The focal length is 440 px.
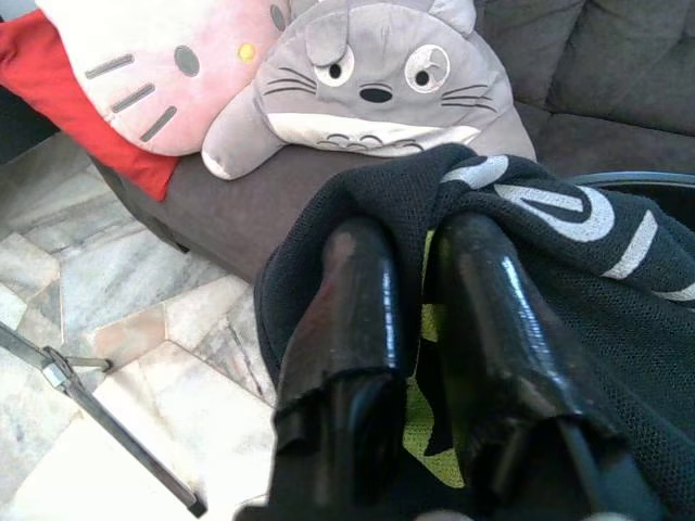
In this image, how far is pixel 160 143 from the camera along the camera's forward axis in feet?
2.145

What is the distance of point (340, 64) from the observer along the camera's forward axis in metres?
0.564

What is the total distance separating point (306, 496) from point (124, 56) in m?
0.660

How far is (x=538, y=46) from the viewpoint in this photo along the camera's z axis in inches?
28.46

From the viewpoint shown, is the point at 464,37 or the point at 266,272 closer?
the point at 266,272

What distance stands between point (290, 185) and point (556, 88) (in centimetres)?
48.4

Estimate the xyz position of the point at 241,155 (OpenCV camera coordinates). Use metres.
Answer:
(-0.160, -0.144, 0.658)

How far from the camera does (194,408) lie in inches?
35.02

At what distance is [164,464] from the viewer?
82.7 centimetres

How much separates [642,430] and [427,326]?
0.042 meters

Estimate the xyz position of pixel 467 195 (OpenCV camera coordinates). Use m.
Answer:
(0.024, -0.012, 0.091)

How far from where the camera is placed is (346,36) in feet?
1.805

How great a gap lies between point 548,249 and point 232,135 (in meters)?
0.613

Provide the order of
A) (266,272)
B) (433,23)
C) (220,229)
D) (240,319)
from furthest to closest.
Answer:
(240,319), (220,229), (433,23), (266,272)

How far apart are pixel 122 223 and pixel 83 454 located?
0.618 m

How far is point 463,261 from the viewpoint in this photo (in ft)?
0.247

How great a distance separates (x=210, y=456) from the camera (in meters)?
0.829

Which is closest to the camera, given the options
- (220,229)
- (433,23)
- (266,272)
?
(266,272)

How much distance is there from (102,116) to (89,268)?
65.1 cm

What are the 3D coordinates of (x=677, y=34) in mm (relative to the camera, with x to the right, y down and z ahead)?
(462, -307, 628)

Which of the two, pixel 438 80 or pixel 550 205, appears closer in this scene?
pixel 550 205

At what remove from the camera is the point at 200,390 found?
2.996 feet

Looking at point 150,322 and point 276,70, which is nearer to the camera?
point 276,70
